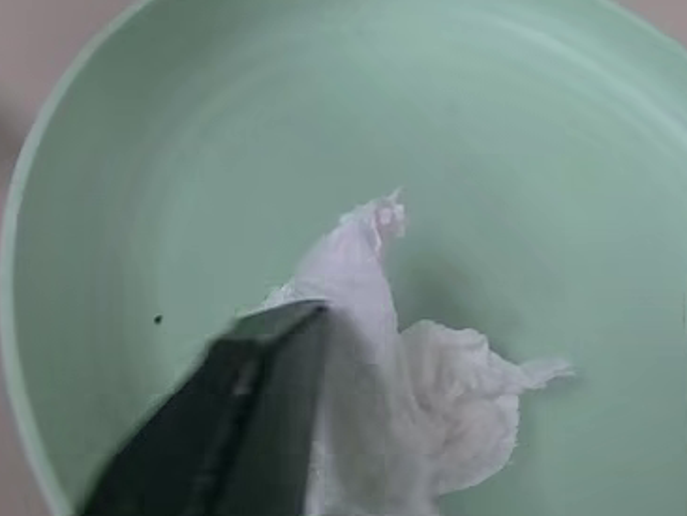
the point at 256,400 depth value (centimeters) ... 7.3
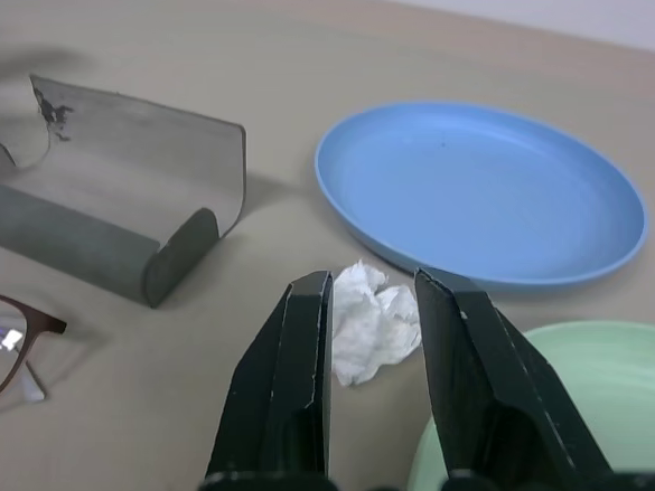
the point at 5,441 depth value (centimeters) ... 15.6
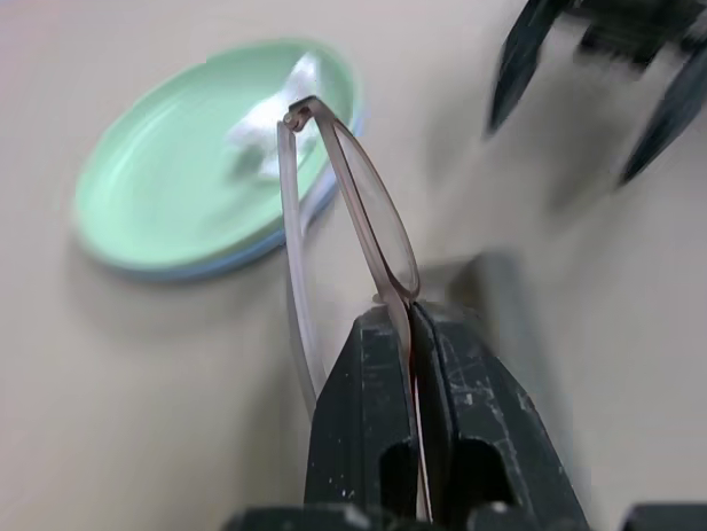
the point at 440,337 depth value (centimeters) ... 7.8
